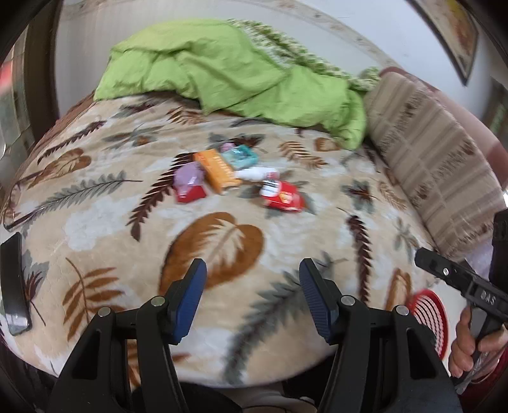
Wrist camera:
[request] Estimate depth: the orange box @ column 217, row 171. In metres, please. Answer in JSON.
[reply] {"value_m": 0.343}
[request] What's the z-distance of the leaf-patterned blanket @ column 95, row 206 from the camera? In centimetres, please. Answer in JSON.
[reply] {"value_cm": 23.5}
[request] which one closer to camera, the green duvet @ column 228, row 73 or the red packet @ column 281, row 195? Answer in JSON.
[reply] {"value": "red packet"}
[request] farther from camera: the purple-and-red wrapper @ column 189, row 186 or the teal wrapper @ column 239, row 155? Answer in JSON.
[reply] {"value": "teal wrapper"}
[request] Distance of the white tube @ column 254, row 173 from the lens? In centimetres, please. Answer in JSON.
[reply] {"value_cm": 35.9}
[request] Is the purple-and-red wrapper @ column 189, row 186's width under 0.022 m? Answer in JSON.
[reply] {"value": false}
